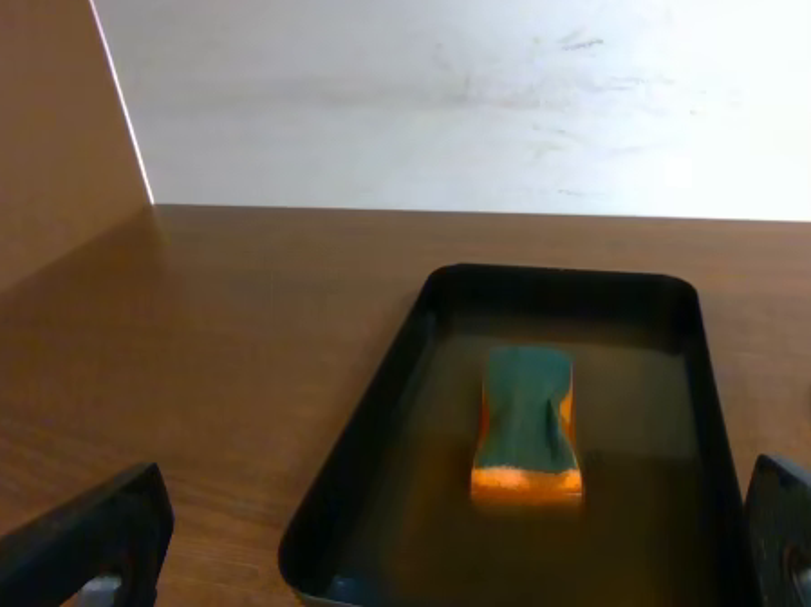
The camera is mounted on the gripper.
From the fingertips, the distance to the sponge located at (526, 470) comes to 214 mm.
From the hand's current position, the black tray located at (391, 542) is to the left.
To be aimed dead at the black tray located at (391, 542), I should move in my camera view down.
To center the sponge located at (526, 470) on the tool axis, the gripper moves 33 mm right and 144 mm down.
